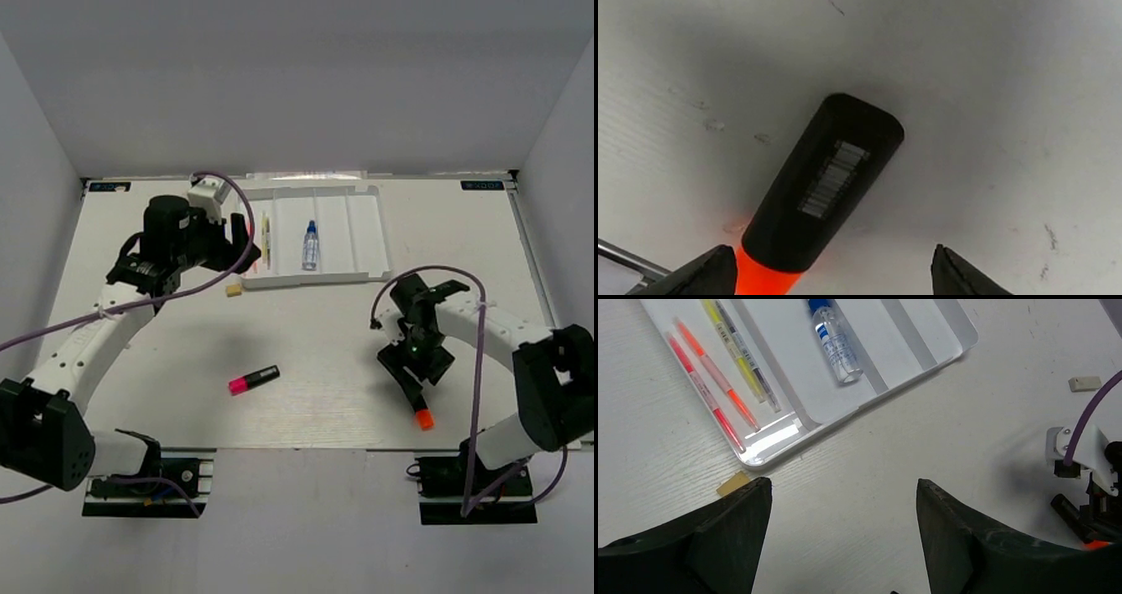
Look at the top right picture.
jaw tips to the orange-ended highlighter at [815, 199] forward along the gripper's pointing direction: 0.4 in
